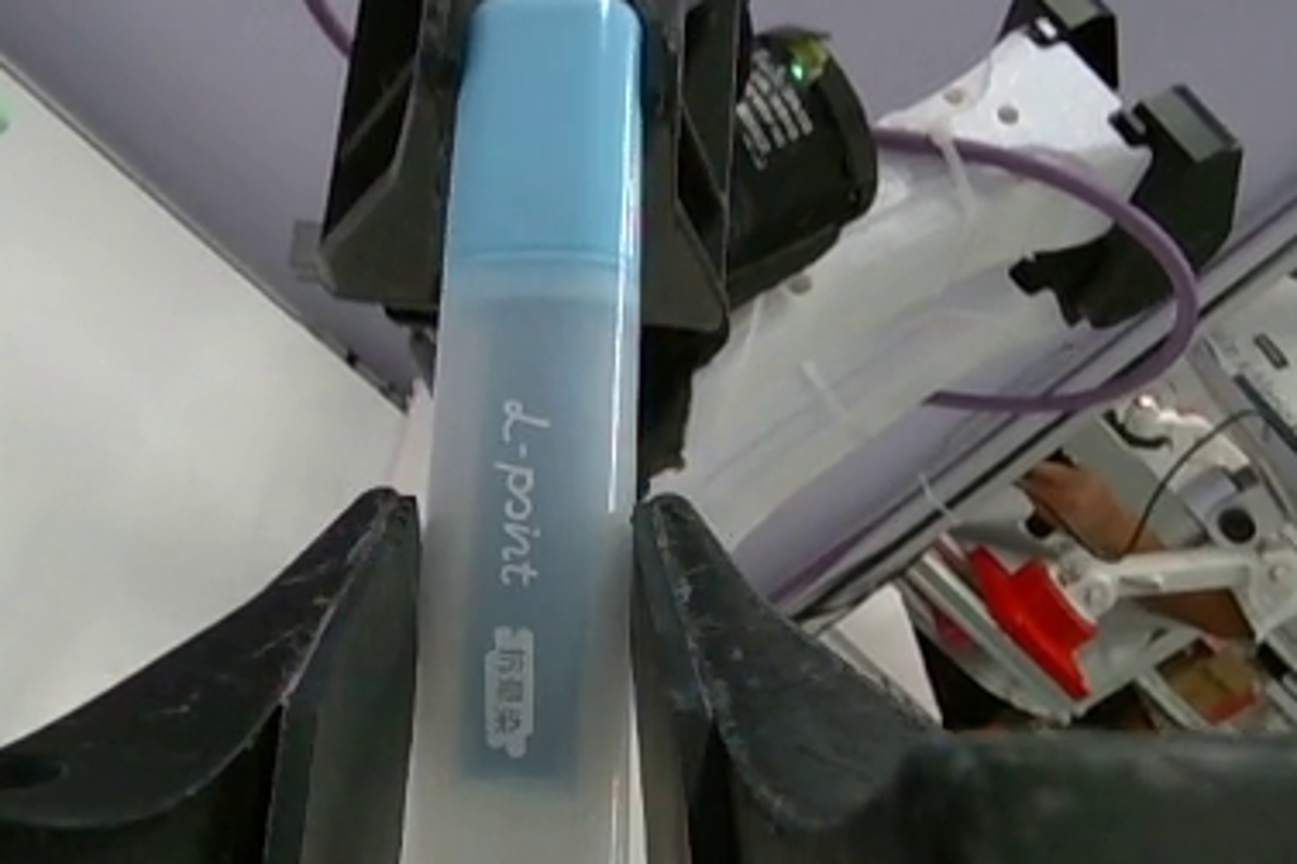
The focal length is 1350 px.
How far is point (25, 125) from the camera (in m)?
0.710
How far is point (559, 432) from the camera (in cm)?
14.0
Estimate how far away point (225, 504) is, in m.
0.626
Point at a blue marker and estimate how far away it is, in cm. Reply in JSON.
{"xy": [517, 817], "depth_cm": 12.9}
